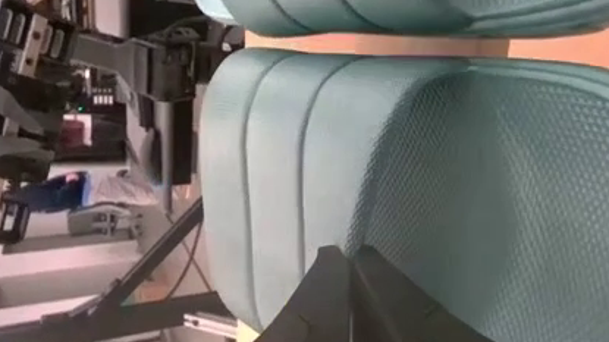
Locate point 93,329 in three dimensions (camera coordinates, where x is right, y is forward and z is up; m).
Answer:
(-0.296, 0.657, -0.223)

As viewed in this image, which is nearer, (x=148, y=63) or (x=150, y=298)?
(x=148, y=63)

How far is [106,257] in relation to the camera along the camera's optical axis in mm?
6138

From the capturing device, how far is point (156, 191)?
41.14 inches

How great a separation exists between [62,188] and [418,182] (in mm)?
4391

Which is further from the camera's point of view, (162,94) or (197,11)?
(197,11)

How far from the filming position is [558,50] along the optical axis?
0.894ft

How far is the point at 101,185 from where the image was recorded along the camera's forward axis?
4.32 m

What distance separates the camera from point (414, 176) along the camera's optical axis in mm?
112

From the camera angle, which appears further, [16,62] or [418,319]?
[16,62]

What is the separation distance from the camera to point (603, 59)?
25.2 cm

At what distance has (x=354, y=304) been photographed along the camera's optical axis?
86 millimetres

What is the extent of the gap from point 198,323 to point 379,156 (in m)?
0.67

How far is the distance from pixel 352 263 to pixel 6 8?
37.2cm

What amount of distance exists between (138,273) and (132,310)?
0.189 ft

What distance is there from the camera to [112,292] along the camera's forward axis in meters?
0.67

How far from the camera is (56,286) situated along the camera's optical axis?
229.25 inches

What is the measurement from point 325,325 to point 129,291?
0.68 m

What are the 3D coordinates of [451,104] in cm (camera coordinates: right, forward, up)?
(3.4, 11.0, 1.5)

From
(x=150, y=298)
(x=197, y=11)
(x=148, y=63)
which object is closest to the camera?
(x=148, y=63)

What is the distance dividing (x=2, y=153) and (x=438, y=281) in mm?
334

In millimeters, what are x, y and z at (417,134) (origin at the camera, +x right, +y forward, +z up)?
(26, 110, 8)

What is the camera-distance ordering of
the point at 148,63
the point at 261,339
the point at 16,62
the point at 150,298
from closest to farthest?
the point at 261,339 < the point at 16,62 < the point at 148,63 < the point at 150,298
